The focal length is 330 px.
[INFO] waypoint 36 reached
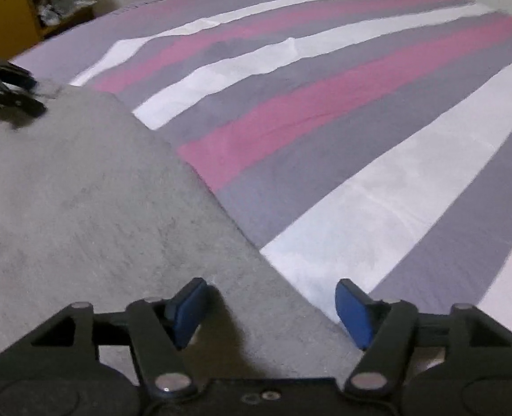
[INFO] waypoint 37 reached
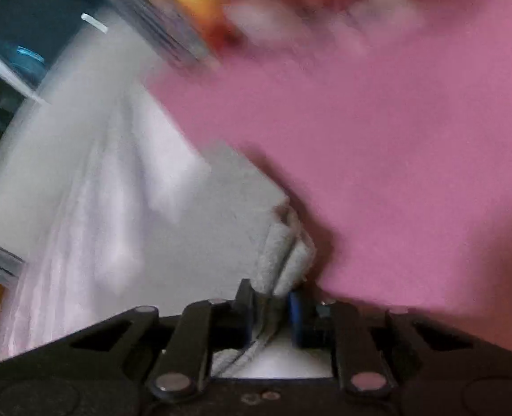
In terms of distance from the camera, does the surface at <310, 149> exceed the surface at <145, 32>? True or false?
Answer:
false
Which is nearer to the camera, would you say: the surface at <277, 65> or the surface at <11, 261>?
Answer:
the surface at <277, 65>
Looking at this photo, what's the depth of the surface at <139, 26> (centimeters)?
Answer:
166 centimetres
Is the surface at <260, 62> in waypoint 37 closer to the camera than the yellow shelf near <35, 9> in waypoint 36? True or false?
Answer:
true
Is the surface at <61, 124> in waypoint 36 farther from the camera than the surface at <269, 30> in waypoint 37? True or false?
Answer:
false
